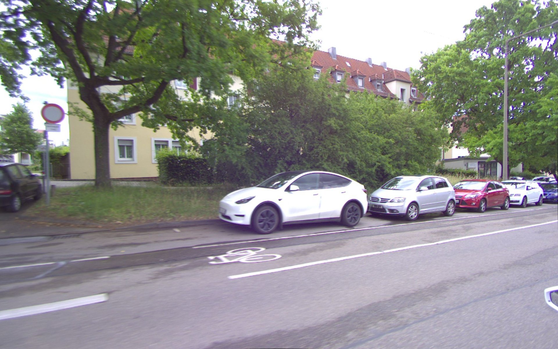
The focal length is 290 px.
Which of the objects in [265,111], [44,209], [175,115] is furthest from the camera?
[175,115]

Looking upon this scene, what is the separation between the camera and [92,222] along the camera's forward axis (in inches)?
297

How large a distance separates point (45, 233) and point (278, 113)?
8634 mm

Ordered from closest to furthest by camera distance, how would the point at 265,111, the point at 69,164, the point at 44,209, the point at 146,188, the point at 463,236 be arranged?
the point at 463,236 → the point at 44,209 → the point at 265,111 → the point at 146,188 → the point at 69,164

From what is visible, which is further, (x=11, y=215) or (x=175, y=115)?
(x=175, y=115)

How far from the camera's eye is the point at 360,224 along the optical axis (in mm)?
8840

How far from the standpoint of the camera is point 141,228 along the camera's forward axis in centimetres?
759

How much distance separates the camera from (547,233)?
797 centimetres

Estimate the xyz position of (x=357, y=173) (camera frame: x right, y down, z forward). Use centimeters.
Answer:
(395, -17, 1475)

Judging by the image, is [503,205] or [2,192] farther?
[503,205]

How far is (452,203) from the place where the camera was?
1173cm

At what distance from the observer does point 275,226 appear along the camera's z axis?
7.89m

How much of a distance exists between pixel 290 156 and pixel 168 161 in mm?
9075

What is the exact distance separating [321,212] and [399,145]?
9.35 m

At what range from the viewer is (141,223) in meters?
7.66

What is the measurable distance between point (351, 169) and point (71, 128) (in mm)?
18892

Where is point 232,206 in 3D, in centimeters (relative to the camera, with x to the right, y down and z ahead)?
(-121, 71, 717)

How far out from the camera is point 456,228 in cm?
856

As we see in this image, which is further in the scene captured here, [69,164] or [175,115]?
[69,164]

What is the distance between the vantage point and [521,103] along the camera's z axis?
85.1 ft

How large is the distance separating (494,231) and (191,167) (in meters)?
15.8

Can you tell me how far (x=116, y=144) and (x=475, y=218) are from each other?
73.9 ft

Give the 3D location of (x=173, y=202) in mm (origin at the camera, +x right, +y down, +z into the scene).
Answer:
(-3648, 840, 9676)
